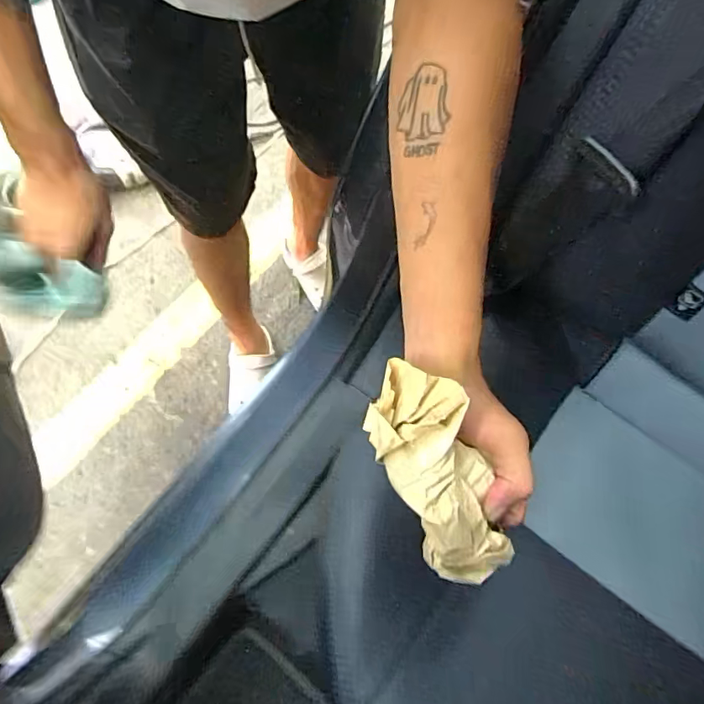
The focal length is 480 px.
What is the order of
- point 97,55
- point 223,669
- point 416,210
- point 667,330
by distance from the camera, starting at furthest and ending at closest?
1. point 223,669
2. point 667,330
3. point 97,55
4. point 416,210

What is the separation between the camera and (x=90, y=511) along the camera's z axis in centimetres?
93.5

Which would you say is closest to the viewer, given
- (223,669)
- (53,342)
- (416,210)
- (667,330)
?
(416,210)

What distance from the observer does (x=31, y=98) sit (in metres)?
0.387

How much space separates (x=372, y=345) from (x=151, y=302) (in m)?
0.727

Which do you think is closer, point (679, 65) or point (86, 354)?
point (679, 65)

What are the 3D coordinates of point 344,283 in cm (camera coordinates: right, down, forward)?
(-1.1, -9.1, 63.1)

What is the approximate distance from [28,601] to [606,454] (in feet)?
3.364

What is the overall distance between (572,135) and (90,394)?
102.7 centimetres

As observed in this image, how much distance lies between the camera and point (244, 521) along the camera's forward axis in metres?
0.604

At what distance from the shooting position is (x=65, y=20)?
0.473m

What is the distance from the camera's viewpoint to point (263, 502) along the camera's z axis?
0.607 metres

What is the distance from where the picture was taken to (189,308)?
1.097 meters

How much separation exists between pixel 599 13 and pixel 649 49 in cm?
5.6

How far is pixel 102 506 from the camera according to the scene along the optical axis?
939mm

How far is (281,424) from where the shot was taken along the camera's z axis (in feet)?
2.131

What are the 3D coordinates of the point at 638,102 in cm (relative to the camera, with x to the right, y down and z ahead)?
(20.0, -17.4, 33.2)

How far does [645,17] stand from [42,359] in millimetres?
1163

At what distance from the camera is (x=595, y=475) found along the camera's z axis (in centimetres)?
54.1

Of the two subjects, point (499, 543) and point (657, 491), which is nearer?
point (499, 543)

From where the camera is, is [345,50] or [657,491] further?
[345,50]

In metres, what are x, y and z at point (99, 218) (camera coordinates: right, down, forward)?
(-0.250, -0.132, 0.471)

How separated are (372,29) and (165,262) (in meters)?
0.756
